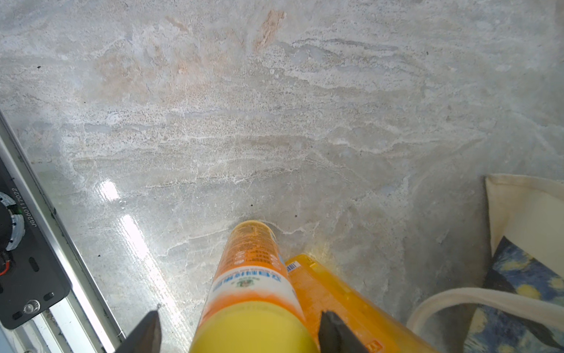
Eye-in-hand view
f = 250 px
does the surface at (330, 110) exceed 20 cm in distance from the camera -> Yes
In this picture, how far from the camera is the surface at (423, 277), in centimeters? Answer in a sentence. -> I'd say 34 cm.
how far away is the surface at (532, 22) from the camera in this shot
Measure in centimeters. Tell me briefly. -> Roughly 39 cm from the viewpoint.
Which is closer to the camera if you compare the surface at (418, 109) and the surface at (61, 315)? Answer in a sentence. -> The surface at (61, 315) sits closer.
